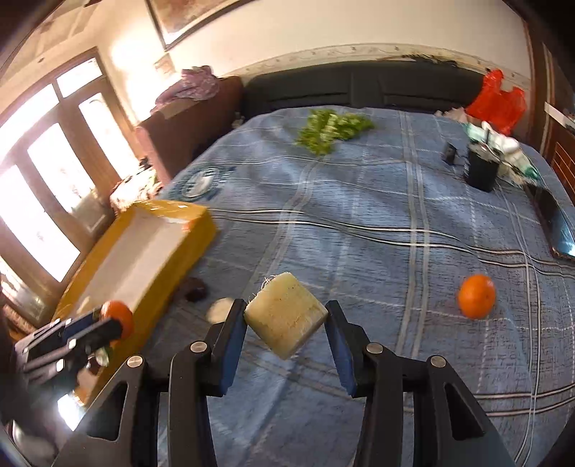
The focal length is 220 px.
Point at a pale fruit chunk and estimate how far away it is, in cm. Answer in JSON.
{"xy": [284, 313], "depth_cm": 10.3}
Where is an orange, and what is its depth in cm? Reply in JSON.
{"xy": [114, 308], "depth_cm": 14.7}
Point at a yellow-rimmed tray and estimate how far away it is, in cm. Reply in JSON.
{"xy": [146, 252], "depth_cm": 31.1}
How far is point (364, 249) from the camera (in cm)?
21.5
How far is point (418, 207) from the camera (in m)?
0.226
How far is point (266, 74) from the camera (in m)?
1.289
